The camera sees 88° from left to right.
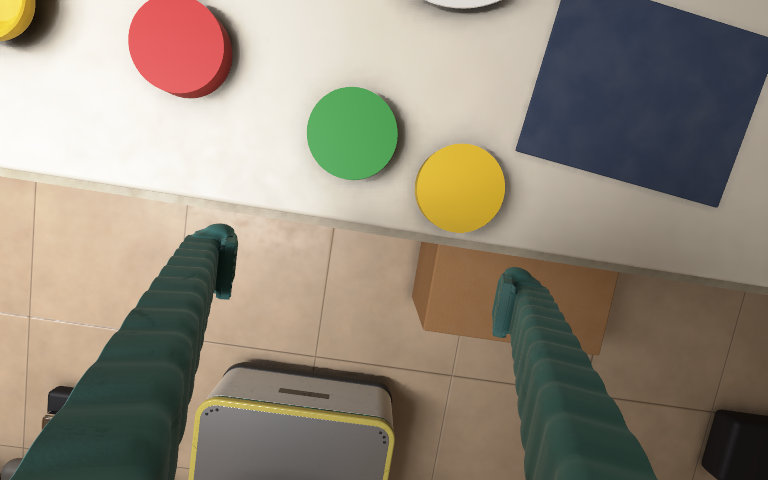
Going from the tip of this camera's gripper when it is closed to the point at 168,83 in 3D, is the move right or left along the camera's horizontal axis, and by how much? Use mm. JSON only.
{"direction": "left", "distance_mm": 219}

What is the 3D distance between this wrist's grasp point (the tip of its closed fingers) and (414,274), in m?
0.976

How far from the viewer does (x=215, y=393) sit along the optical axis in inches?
41.31

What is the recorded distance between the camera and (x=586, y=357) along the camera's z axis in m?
0.154

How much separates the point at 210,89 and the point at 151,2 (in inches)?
3.87

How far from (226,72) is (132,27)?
0.099 metres

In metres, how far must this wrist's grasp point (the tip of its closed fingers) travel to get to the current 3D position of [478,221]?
0.203

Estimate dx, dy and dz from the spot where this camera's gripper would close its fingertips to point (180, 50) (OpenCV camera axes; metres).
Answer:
(-0.204, -0.229, 0.124)

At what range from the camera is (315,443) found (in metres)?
1.033

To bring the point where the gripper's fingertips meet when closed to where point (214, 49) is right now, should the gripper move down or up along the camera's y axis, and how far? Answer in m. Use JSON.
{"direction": "up", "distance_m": 0.230}

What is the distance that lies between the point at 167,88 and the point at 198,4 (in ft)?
0.305

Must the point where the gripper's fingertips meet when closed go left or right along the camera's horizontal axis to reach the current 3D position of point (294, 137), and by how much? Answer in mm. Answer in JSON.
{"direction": "left", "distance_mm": 92}

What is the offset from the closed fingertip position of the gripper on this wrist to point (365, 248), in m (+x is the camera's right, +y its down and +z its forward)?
(-0.046, -0.001, 0.952)

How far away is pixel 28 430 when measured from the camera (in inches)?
51.32

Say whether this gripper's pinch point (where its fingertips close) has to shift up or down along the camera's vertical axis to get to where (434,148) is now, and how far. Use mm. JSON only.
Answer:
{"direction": "up", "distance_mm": 135}

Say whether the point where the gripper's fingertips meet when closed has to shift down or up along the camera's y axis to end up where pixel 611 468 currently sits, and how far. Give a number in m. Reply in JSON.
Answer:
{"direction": "down", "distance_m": 0.023}

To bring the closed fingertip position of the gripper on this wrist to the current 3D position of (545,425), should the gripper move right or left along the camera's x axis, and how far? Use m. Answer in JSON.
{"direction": "right", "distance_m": 0.058}

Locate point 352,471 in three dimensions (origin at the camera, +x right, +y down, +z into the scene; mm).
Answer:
(-82, 605, 1046)

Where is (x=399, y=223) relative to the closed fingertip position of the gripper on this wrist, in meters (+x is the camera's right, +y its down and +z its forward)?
(0.031, -0.047, 0.181)

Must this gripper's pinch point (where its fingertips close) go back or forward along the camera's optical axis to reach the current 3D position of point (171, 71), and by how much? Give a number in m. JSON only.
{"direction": "forward", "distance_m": 0.127}
